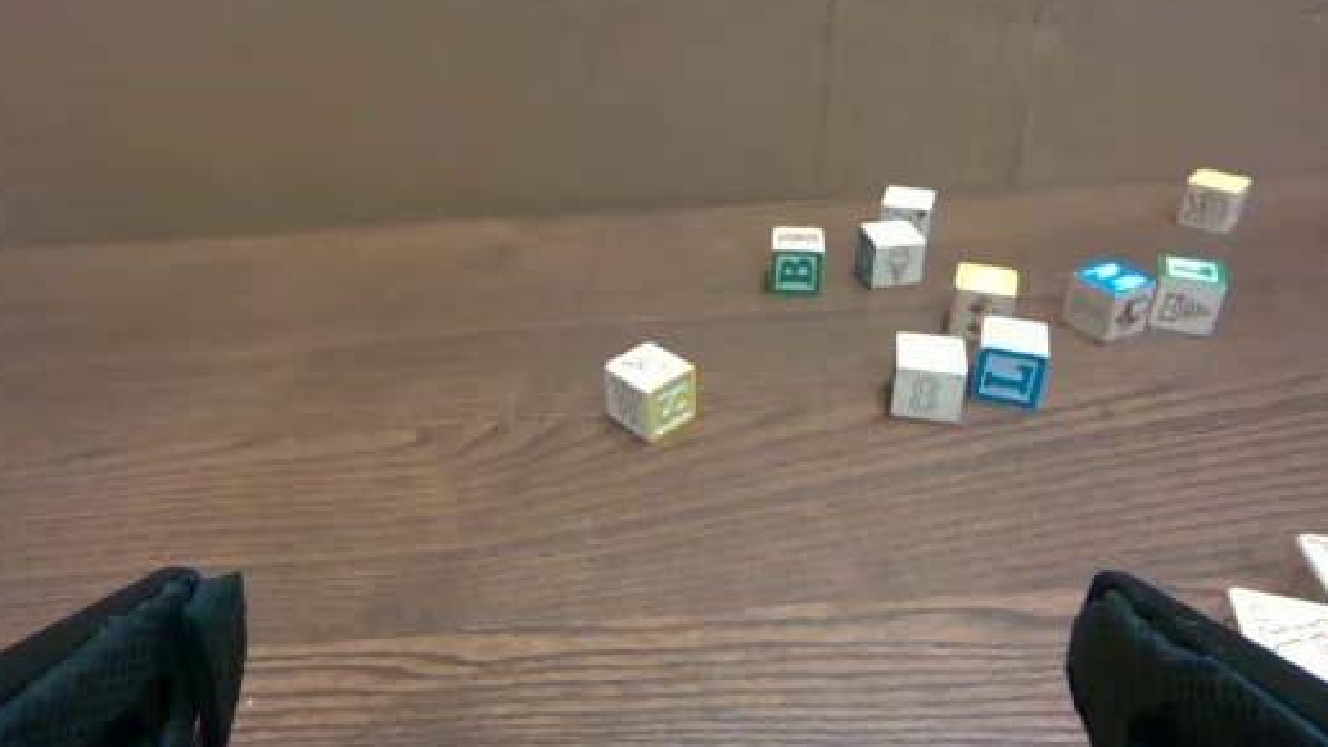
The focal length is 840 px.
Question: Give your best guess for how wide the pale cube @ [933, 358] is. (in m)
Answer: 0.030

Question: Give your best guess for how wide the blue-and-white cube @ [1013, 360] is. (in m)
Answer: 0.028

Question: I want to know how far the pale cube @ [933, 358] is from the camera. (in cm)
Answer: 38.0

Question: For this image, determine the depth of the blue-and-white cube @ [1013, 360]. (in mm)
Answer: 381

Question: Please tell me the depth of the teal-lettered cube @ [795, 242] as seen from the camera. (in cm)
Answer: 48.7

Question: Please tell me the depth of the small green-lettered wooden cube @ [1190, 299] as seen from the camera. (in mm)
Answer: 432

